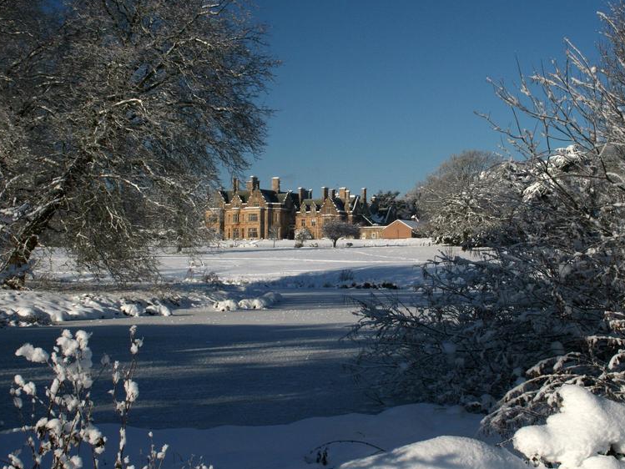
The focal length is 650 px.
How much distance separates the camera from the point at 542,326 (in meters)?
4.80

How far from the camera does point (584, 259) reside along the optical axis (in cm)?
477

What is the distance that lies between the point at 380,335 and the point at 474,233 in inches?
49.4

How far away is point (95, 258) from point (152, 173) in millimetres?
3111

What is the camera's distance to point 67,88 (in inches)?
494

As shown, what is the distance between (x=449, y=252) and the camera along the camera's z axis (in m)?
6.13

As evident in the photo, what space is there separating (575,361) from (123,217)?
384 inches

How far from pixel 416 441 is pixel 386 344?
1.44m

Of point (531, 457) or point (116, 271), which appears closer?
point (531, 457)

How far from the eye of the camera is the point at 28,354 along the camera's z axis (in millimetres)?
2121

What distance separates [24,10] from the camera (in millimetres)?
11846

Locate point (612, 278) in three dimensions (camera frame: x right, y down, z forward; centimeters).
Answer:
(218, 32, 463)

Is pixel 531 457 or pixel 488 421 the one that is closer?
pixel 531 457

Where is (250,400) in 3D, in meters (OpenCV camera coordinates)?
(-0.54, 1.44, 5.71)

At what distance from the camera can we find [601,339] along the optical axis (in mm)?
4758

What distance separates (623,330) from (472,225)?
1.71m

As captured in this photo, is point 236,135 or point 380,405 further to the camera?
point 236,135

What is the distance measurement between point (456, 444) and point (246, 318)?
9467 mm

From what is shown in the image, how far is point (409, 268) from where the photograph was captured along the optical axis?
2738cm

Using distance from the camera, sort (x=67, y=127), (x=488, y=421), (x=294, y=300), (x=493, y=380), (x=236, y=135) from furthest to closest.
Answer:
(x=294, y=300), (x=236, y=135), (x=67, y=127), (x=493, y=380), (x=488, y=421)

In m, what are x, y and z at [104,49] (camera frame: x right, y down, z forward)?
(-3.57, -3.18, 11.61)

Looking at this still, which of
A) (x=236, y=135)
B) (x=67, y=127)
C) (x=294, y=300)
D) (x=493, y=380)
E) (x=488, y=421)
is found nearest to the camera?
(x=488, y=421)

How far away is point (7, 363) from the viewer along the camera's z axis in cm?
701
